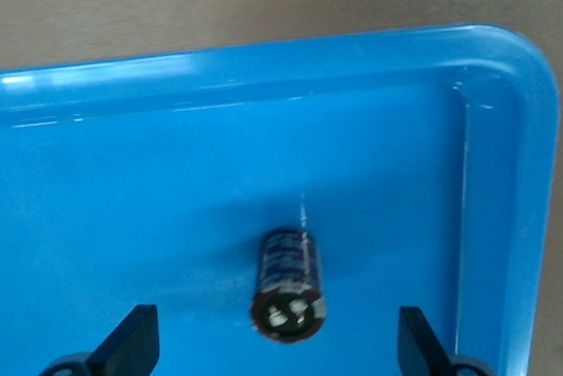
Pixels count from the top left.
<question>left or right: which way does the capacitor go to reach the blue tray near (121, 181)?</question>
<answer>left</answer>
<question>Robot gripper fingers open to 4.5cm: is the capacitor narrow enough to fit between them?</question>
<answer>yes</answer>
<question>From what you can see on screen, is the capacitor up or down from the blue tray near (121, 181)?</question>
<answer>down</answer>
